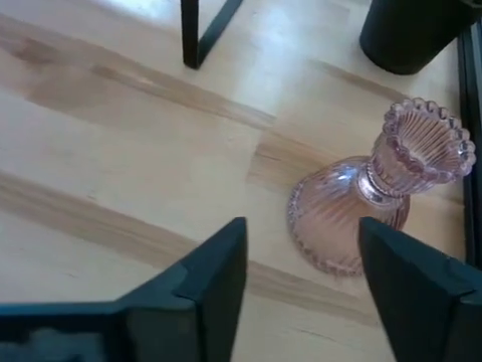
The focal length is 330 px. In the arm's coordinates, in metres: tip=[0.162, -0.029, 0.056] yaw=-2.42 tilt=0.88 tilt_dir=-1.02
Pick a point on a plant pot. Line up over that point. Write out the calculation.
Plant pot: pixel (412, 26)
Spot straight below the gripper: (270, 282)
Gap right in the picture ≈ 0.100 m
Gap up in the picture ≈ 0.186 m
Picture right, in the arm's axes = (cos(yaw), sin(yaw)) = (cos(-2.42), sin(-2.42)) = (-0.751, -0.661)
Picture up, in the arm's axes = (-sin(yaw), cos(yaw)) = (0.661, -0.751)
Move = gap right × picture right + gap up × picture up = 0.100 × (-0.751, -0.661) + 0.186 × (0.661, -0.751) = (0.048, -0.206) m
New position = tip + move = (0.162, -0.029) + (0.048, -0.206) = (0.210, -0.235) m
Distance to move = √(0.048² + (-0.206)²) = 0.212 m
Lined up before moving (within 0.02 m)? 0.212 ≥ 0.02, so no
